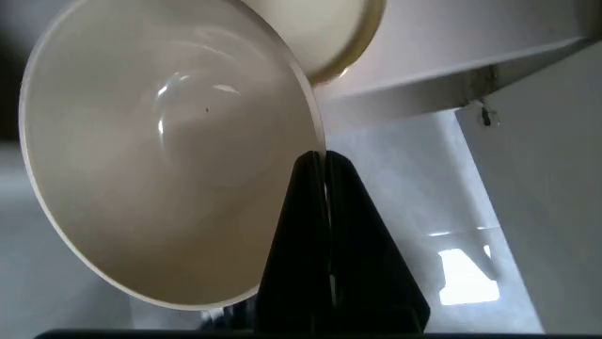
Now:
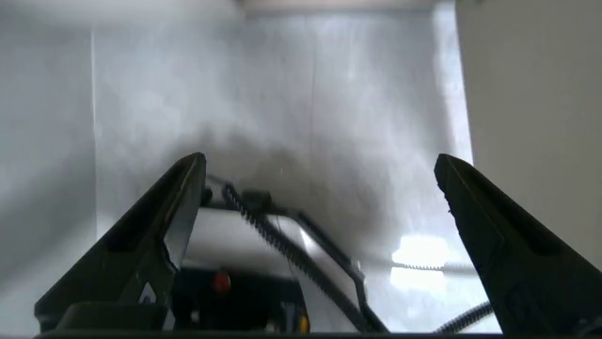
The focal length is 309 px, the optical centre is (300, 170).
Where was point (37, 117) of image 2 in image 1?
[76, 276]
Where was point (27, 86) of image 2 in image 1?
[63, 250]
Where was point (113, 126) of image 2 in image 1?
hidden
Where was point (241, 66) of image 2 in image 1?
hidden
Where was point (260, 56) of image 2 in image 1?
hidden
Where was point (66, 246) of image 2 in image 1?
out of view
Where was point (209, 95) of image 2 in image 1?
hidden
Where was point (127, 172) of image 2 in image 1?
hidden
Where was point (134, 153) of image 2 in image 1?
hidden
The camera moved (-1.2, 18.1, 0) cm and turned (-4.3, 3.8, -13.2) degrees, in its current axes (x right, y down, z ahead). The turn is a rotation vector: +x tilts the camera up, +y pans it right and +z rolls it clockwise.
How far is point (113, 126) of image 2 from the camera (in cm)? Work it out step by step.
In image 1: hidden, so can't triangulate
Depth ≈ 76.1 cm
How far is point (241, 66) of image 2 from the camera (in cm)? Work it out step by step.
In image 1: hidden, so can't triangulate
Depth ≈ 69.2 cm
